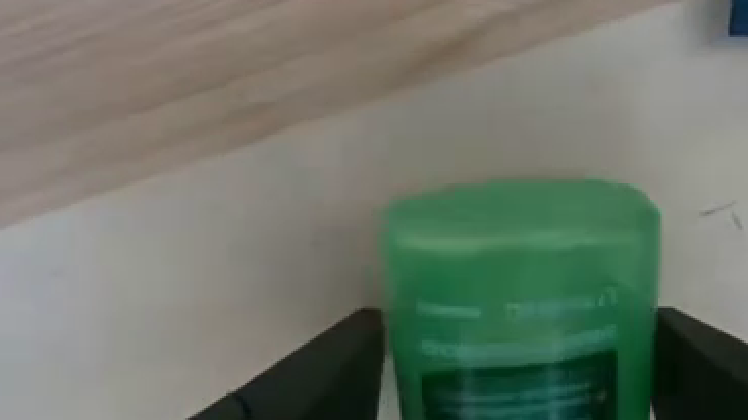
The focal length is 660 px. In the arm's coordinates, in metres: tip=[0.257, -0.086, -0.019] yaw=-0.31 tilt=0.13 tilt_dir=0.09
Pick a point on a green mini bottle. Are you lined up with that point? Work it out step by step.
Green mini bottle: at (520, 392)
Where the gripper would land: (519, 330)
Error right in the image ≈ -0.006 m
Error up in the image ≈ 0.004 m
Image right, in the arm's axes = (cos(yaw), sin(yaw)) = (cos(-0.31), sin(-0.31)) = (0.952, -0.305)
Image up, in the arm's axes = (-sin(yaw), cos(yaw)) = (0.305, 0.952)
Move = error right × image right + error up × image up = -0.006 × (0.952, -0.305) + 0.004 × (0.305, 0.952) = (-0.004, 0.006) m
Target = tip + move = (0.257, -0.086) + (-0.004, 0.006) = (0.253, -0.080) m
Distance to move = √((-0.004)² + 0.006²) = 0.007 m
Lined up (within 0.02 m)? 0.007 < 0.02, so yes
